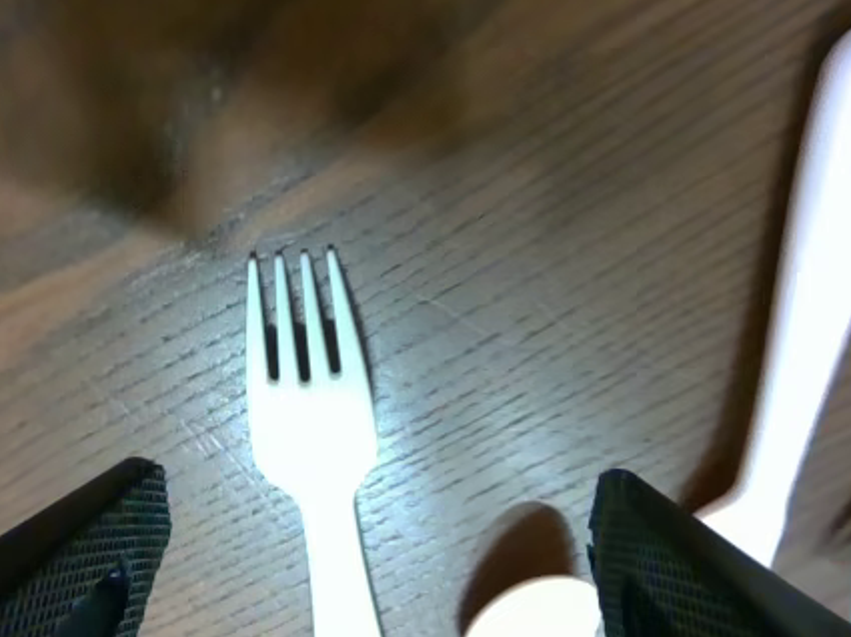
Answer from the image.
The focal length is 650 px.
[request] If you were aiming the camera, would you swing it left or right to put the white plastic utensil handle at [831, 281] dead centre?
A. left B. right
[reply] B. right
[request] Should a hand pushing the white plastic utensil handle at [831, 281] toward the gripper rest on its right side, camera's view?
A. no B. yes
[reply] B. yes
